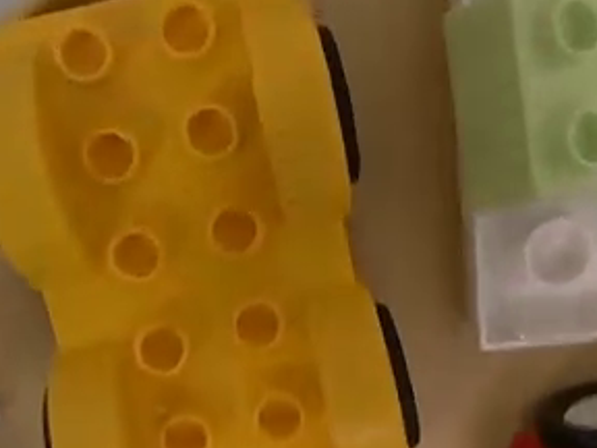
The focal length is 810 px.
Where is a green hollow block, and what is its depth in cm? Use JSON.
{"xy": [569, 71], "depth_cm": 12.7}
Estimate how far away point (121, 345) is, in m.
0.134
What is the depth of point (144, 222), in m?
0.131
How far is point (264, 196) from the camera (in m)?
0.132
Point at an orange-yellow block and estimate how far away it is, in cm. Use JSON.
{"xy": [154, 144], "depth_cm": 12.9}
